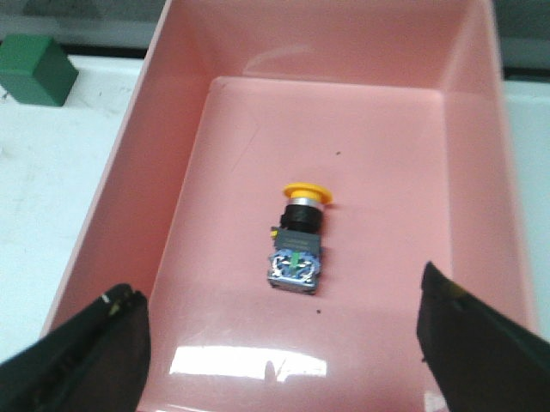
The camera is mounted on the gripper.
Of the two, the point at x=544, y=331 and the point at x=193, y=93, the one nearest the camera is the point at x=544, y=331.
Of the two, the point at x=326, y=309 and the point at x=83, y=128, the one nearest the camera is the point at x=326, y=309.
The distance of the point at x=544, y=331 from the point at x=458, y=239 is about 82 millimetres.
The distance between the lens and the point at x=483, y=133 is 280 millimetres.
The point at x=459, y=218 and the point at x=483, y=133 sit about 64 millimetres from each other.
